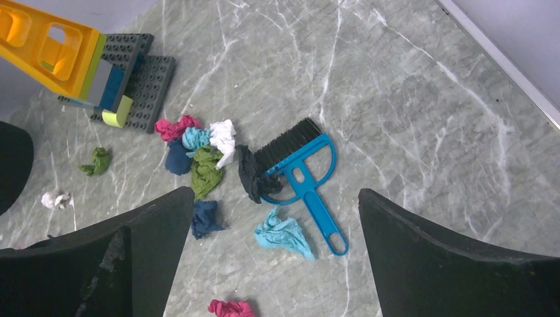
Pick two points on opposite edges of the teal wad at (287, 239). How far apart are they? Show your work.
Physical size ≈ 6.5 cm
Edges: (264, 223), (314, 258)
Apparent size = sqrt((314 - 264)^2 + (258 - 223)^2) = 61 px
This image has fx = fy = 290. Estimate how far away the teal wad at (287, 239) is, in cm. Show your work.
Distance = focal length * physical size / apparent size = 290 * 6.5 / 61 = 30.9 cm
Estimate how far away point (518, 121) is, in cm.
27.3
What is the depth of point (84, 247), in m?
0.071
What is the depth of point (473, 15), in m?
0.318
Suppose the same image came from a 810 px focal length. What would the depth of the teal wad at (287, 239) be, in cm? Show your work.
Distance = focal length * physical size / apparent size = 810 * 6.5 / 61 = 86.3 cm
